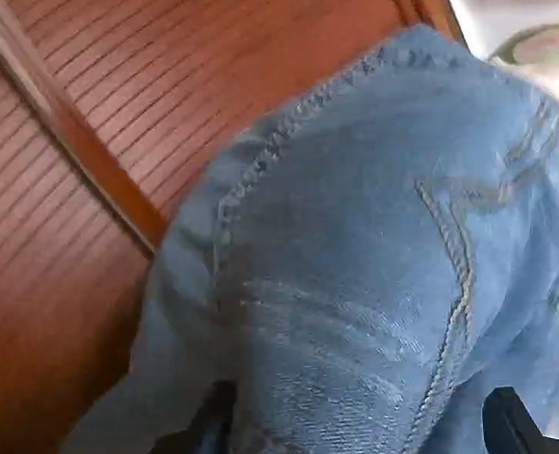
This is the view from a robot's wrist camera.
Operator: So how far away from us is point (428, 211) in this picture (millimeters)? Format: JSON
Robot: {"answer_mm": 108}
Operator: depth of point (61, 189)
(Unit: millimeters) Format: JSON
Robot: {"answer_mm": 620}
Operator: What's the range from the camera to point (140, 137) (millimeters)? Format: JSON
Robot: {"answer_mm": 643}
